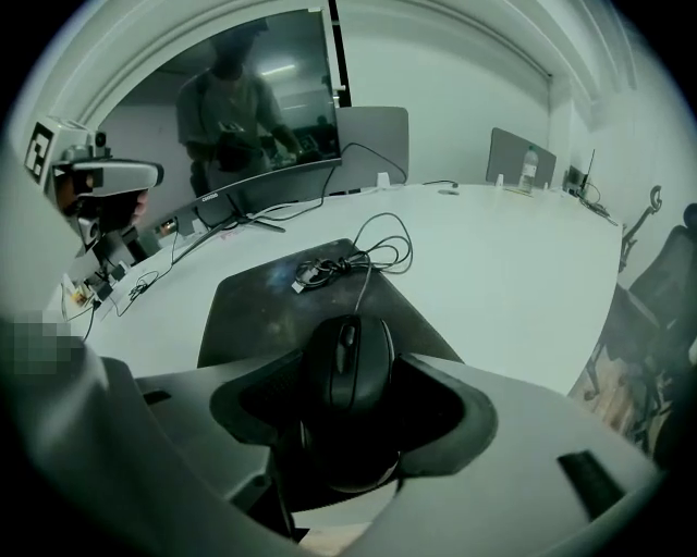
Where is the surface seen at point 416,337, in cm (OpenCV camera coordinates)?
(5.4, 5.0, 12.3)

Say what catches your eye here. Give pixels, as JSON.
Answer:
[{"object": "black computer mouse", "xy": [350, 358]}]

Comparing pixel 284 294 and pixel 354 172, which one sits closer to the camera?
pixel 284 294

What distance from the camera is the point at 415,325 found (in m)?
0.132

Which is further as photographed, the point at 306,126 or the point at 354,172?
the point at 354,172

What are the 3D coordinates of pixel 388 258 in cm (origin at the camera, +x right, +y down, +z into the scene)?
(5.2, -2.3, 21.7)

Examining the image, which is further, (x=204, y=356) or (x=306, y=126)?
(x=306, y=126)

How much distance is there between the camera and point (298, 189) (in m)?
0.454

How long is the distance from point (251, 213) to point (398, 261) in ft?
1.565

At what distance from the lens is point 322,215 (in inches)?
14.56

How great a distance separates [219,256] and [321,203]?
0.962 ft

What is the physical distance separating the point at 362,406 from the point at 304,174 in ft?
1.720

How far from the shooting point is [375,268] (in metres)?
0.193

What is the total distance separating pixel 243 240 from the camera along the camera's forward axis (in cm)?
33.0

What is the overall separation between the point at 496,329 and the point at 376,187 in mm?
498

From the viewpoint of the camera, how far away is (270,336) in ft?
0.449

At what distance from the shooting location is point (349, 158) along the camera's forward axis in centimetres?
41.8

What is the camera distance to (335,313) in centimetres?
15.0
